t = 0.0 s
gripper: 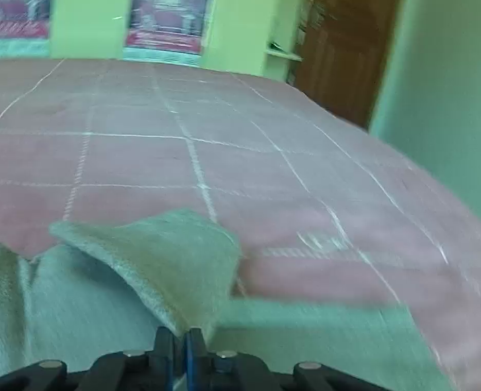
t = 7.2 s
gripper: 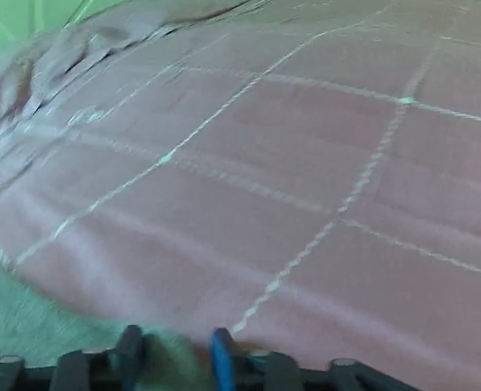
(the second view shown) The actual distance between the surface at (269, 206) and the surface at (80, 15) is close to 1.08 meters.
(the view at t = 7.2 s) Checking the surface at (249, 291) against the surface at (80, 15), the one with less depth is the surface at (249, 291).
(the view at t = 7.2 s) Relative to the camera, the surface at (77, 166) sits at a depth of 0.38 meters.
